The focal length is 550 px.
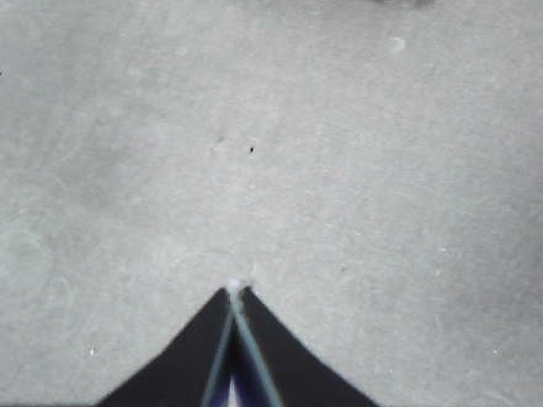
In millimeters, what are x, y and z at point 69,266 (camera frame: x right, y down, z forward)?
(-137, 43, 370)

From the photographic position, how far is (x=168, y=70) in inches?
16.40

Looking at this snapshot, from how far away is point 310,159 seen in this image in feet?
1.251

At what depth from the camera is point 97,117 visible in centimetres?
40.8

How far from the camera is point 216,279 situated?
0.359 meters

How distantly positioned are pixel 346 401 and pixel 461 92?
13.50 inches

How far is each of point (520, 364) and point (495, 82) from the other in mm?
184

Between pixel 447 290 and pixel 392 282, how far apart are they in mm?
32

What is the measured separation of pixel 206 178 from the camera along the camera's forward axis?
38.4cm

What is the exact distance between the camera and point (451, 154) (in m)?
0.373

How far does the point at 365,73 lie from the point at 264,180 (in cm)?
10.7

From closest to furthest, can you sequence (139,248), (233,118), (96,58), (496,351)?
(496,351) < (139,248) < (233,118) < (96,58)

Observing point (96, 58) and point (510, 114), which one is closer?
point (510, 114)

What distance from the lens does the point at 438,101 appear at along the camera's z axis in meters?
0.387

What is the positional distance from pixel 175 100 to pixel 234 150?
0.206 ft

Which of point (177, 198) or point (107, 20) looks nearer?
point (177, 198)

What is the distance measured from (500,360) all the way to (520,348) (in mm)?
13

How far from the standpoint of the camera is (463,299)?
341 millimetres

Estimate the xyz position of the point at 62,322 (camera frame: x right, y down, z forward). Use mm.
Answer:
(-137, 78, 358)

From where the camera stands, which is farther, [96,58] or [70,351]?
[96,58]

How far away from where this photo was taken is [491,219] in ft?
1.167

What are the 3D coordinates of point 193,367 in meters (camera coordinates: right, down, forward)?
(-0.013, 0.027, 0.090)

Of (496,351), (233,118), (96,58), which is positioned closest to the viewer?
(496,351)
